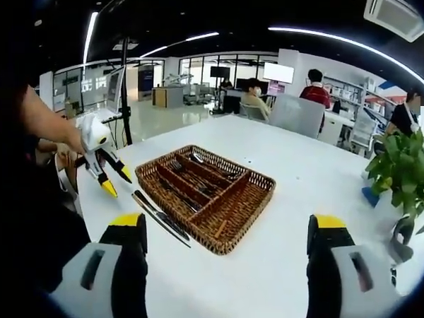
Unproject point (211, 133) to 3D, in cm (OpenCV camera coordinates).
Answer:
(-0.2, -14.1, 82.9)

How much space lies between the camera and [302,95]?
1739mm

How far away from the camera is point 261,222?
334mm

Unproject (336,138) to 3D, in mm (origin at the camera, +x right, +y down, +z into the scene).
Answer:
(2265, -355, 2025)

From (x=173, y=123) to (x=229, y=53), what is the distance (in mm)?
4237

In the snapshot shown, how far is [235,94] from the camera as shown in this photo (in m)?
4.419

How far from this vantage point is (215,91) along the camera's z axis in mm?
5383

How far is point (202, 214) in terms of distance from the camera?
0.313 m

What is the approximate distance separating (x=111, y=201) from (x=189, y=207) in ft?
0.782

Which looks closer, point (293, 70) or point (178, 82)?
point (293, 70)

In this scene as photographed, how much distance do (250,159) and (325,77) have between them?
5354 millimetres

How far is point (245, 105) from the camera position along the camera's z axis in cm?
203.6

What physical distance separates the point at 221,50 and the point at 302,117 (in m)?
5.914

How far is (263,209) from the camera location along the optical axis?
369 mm

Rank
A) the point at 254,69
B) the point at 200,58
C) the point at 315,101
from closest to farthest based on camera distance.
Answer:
the point at 315,101 → the point at 254,69 → the point at 200,58

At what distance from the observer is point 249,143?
74.6 centimetres

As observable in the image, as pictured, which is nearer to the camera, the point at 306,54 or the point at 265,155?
the point at 265,155
